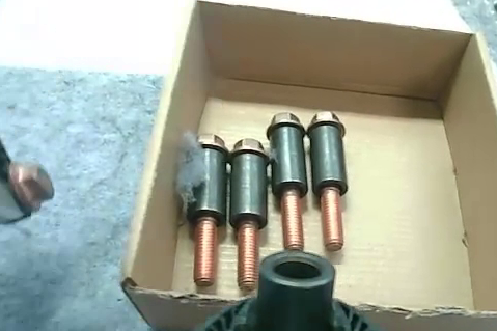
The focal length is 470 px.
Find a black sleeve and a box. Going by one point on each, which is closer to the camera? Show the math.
Black sleeve: at (296, 297), depth: about 10.3 cm
Box: at (492, 150), depth: about 21.5 cm
Compare the depths: 10.3 < 21.5
Answer: black sleeve
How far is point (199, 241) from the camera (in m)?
0.203
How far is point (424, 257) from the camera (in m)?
0.226
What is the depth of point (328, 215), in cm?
21.9
